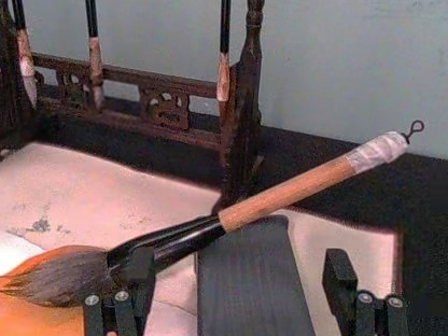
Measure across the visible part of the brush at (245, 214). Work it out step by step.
Physical size ~ 23.2 cm
Edge pixels: (22, 298), (400, 156)
Apparent size = sqrt((400 - 22)**2 + (298 - 156)**2) = 404 px
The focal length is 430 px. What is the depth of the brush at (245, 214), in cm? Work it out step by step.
Depth = focal length * physical size / apparent size = 430 * 23.2 / 404 = 24.7 cm
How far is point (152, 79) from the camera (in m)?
0.364
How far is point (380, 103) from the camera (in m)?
0.463
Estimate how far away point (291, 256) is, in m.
0.254
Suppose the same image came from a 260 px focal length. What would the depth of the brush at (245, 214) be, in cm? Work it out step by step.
Depth = focal length * physical size / apparent size = 260 * 23.2 / 404 = 14.9 cm
